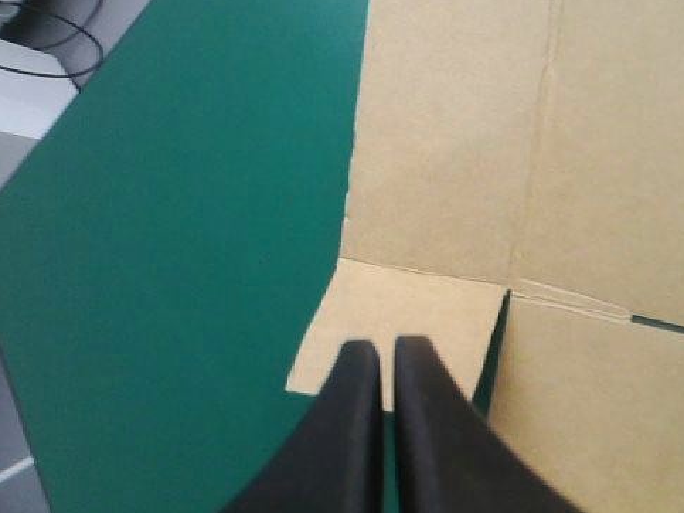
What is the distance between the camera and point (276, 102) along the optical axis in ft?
1.549

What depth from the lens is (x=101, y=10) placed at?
1974 millimetres

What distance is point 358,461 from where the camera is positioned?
83 mm

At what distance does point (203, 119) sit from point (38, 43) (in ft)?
6.130

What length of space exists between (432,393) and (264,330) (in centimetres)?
37.5

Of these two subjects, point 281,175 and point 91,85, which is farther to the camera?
point 91,85

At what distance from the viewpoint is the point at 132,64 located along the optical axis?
56.4 centimetres

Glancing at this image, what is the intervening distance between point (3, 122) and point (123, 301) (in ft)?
4.051

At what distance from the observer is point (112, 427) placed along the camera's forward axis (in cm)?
53.9

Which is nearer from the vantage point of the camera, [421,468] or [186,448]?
[421,468]

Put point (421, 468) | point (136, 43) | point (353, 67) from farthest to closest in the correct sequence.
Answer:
point (136, 43)
point (353, 67)
point (421, 468)

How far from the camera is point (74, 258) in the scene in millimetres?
584

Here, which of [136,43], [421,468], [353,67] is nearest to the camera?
[421,468]

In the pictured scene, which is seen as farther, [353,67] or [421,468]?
[353,67]

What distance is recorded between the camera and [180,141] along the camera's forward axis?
524mm

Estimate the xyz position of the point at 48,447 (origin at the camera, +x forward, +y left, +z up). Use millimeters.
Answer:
(579, 229, -148)

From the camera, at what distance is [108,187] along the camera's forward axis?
1.860 ft

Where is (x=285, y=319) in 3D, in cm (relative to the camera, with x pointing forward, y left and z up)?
(45.5, 3.6, -4.0)

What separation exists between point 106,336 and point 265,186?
7.26 inches

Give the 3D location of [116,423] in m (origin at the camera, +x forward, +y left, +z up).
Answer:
(0.537, 0.164, -0.121)

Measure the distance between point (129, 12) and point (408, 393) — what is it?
6.610 feet

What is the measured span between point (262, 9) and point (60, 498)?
0.398 m

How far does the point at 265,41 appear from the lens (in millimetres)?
482
